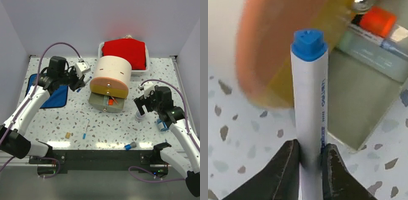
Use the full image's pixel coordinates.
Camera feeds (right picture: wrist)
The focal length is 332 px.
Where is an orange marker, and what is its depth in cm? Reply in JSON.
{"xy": [377, 21], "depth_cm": 36.3}
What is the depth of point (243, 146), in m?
0.407
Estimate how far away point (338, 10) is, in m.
0.259
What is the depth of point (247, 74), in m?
0.199
